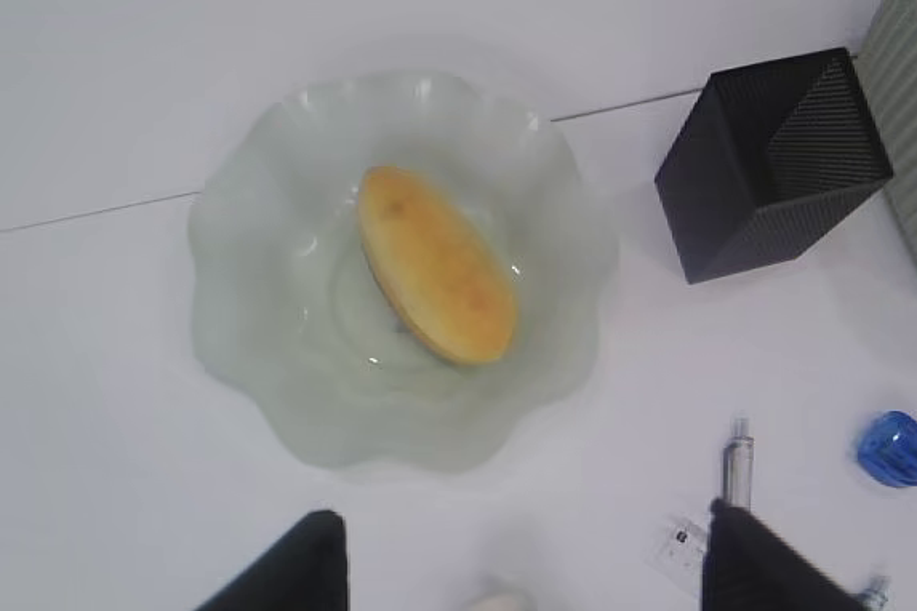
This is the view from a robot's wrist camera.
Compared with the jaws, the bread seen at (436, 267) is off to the left.
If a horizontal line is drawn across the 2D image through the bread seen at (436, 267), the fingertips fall below it.
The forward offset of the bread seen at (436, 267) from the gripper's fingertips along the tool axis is 280 millimetres.
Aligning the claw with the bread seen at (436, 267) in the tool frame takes 43 millimetres to the left and 26 millimetres down.
